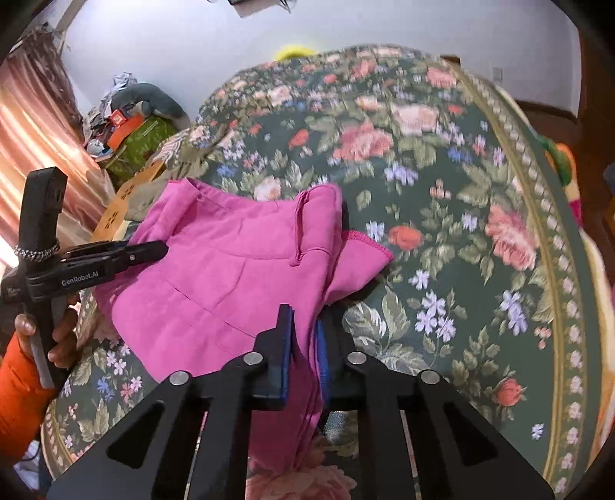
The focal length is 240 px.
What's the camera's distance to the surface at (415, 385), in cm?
6.3 cm

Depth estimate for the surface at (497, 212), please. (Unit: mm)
137 mm

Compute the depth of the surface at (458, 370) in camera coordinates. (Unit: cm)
9.5 cm

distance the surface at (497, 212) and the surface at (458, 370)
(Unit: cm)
12.6 cm

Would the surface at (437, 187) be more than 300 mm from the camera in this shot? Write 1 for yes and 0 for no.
0

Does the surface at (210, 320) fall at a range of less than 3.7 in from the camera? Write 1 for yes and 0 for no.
0

